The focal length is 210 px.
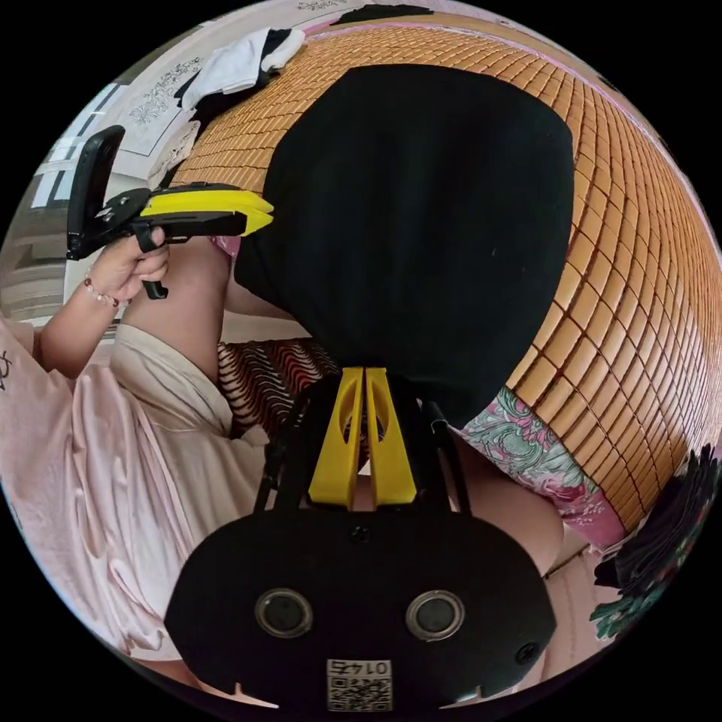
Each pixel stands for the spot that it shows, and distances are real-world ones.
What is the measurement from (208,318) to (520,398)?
1.423ft

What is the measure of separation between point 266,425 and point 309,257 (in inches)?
8.55

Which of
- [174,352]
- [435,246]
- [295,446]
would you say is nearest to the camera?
[295,446]

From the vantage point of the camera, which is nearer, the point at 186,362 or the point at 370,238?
the point at 370,238

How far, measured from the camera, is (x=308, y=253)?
162mm

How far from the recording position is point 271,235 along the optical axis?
0.565 feet

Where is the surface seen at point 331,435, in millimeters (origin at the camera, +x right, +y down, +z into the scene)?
(-12, 26, 78)

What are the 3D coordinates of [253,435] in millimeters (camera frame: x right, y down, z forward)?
(-145, 87, 248)

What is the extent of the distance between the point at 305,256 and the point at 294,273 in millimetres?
20

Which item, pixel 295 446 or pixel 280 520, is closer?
pixel 280 520

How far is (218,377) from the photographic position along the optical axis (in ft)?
0.949

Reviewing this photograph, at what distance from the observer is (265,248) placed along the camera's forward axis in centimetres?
18.0

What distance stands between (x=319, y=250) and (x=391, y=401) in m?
0.141

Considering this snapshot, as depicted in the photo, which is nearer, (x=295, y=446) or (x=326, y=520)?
(x=326, y=520)

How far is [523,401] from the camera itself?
14.9cm

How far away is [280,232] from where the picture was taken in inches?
6.58

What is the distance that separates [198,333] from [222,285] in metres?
0.116

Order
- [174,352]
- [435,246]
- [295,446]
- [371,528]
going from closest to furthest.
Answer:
[371,528] → [295,446] → [435,246] → [174,352]

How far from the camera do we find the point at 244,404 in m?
0.274

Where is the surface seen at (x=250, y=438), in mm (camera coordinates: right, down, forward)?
(-146, 91, 244)

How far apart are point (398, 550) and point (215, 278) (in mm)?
438

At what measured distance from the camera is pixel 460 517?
0.150 feet

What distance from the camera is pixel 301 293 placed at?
0.596 feet
